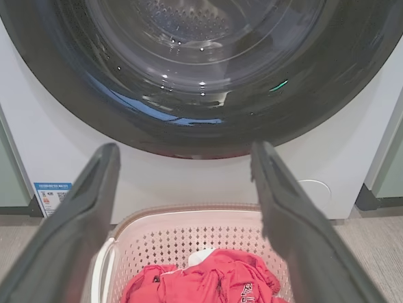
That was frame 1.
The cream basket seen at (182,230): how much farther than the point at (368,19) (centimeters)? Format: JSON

{"answer_cm": 20.1}

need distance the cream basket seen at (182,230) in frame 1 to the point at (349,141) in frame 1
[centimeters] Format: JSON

{"answer_cm": 31.7}

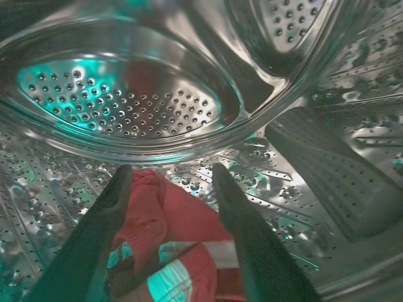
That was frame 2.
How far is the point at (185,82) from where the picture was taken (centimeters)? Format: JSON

{"answer_cm": 31.6}

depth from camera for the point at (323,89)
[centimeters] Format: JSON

{"answer_cm": 29.2}

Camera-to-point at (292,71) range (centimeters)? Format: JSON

{"answer_cm": 31.0}

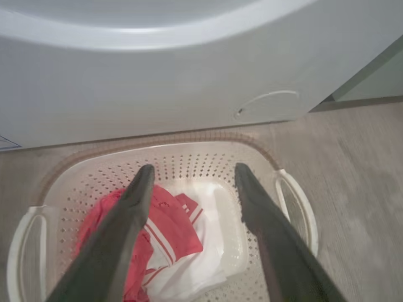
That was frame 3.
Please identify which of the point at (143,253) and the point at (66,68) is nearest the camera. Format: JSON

{"answer": "point at (66,68)"}

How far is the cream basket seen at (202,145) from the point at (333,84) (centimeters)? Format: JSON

{"answer_cm": 23.1}

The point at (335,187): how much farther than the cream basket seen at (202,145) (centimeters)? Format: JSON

{"answer_cm": 15.5}

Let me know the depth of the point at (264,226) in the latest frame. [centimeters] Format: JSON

{"answer_cm": 7.4}

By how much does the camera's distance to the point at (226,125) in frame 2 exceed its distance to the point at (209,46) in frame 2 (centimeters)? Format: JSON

{"answer_cm": 5.9}

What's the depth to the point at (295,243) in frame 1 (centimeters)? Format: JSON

{"answer_cm": 7.7}

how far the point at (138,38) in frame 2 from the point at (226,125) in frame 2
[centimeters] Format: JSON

{"answer_cm": 18.6}

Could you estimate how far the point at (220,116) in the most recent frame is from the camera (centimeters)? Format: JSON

{"answer_cm": 36.9}

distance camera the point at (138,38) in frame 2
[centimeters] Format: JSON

{"answer_cm": 26.8}

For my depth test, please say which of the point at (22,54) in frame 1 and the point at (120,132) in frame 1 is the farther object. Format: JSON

{"answer": "point at (120,132) in frame 1"}

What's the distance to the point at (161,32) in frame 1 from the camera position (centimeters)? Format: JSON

{"answer_cm": 45.8}

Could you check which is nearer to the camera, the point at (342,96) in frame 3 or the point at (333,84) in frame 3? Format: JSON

{"answer": "point at (333,84) in frame 3"}

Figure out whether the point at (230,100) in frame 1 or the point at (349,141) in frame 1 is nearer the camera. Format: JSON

{"answer": "point at (230,100) in frame 1"}

